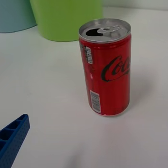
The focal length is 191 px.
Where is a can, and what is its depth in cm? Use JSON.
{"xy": [105, 66], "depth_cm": 17.9}
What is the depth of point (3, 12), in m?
0.419
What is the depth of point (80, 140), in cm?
20.2
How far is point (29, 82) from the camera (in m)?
0.288
